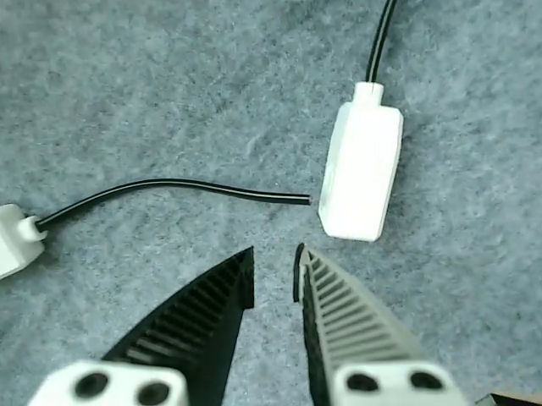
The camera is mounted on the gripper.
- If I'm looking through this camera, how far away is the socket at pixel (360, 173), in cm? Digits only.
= 13.4
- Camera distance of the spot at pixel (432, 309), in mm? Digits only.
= 181
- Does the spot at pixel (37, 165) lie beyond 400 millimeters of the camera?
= No.
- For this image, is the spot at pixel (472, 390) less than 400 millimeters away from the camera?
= Yes.
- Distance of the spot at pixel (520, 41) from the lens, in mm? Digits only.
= 132
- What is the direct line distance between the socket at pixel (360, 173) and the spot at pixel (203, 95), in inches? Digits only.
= 2.6
